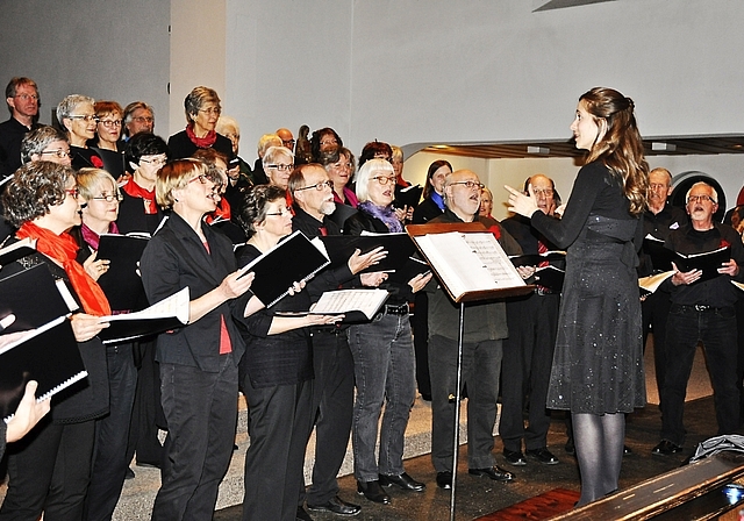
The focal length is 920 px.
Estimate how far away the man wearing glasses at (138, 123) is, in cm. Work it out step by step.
Endpoints: (132, 102), (132, 136)
Real size ~ 21.7 cm
Size in the image = 136 - 102 = 34 px
Distance from the camera = focal length * real size / size in the image = 920 * 21.7 / 34 = 587.2 cm
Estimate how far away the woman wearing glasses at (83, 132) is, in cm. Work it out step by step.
Endpoints: (73, 94), (84, 167)
Real size ~ 37.5 cm
Size in the image = sqrt((84 - 73)**2 + (167 - 94)**2) = 74 px
Distance from the camera = focal length * real size / size in the image = 920 * 37.5 / 74 = 466.2 cm
